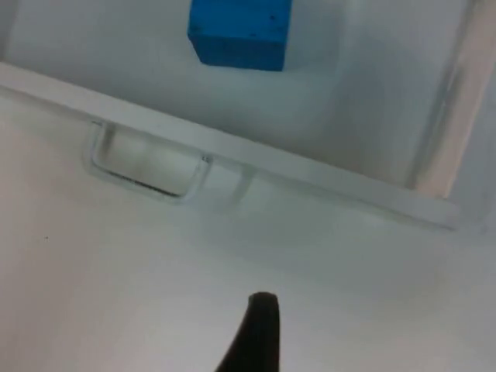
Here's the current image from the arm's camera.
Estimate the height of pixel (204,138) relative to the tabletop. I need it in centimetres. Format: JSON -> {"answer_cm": 6.9}
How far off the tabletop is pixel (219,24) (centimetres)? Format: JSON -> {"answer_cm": 5.6}
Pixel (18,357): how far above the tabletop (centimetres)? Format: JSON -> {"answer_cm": 0.0}
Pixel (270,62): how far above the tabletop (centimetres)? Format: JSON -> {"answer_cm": 1.8}
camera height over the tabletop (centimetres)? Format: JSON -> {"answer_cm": 28.9}
